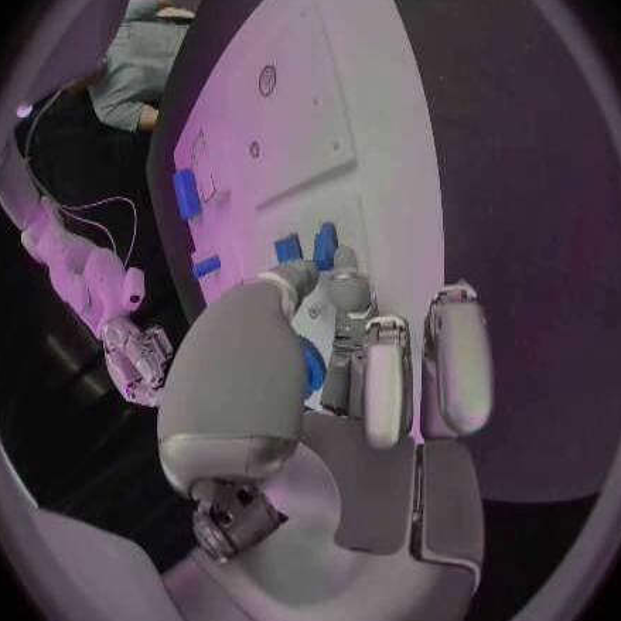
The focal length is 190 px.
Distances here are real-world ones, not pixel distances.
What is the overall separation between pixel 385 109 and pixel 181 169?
13.03 inches

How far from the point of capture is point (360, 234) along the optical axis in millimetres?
124

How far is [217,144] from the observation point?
17.2 centimetres

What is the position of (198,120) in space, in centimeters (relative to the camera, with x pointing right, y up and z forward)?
(-15.6, 20.7, 18.7)

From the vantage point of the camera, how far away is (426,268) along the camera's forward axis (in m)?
0.11

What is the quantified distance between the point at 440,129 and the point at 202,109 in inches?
10.72

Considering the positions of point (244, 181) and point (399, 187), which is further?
point (244, 181)

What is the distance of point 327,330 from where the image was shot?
18.8 cm

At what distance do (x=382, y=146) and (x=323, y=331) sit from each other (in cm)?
14.1

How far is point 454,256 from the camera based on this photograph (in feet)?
0.32

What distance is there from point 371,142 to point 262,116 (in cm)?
9.8

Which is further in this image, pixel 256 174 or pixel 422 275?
pixel 256 174

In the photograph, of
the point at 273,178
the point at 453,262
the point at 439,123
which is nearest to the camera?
the point at 439,123

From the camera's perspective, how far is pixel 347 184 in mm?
121

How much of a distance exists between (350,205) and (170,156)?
0.40m

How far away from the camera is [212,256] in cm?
24.0

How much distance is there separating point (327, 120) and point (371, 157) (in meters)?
0.04

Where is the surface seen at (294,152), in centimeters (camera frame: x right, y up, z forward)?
(-1.2, 9.6, 12.6)

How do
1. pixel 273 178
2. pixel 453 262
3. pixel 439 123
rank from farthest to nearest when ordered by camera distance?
pixel 273 178 > pixel 453 262 > pixel 439 123

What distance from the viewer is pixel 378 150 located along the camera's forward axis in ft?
0.33

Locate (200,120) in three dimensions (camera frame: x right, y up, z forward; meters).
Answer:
(-0.151, 0.204, 0.185)

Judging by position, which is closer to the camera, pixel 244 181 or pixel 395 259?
pixel 395 259

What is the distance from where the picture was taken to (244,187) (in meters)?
0.18
